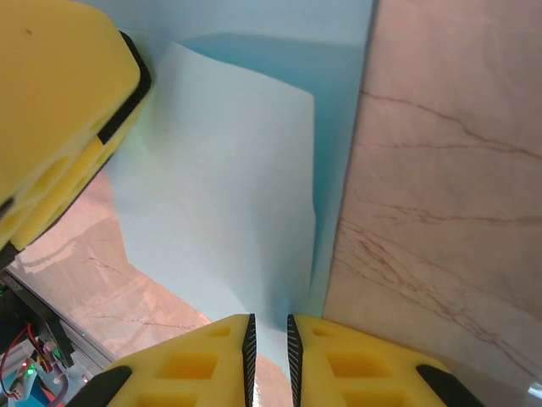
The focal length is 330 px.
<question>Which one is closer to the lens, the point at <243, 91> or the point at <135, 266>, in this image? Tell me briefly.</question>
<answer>Going with the point at <243, 91>.</answer>
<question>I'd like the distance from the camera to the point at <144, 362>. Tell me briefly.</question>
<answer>Close to 6.4cm.</answer>
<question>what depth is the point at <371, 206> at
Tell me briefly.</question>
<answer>Estimated at 6.3cm.</answer>
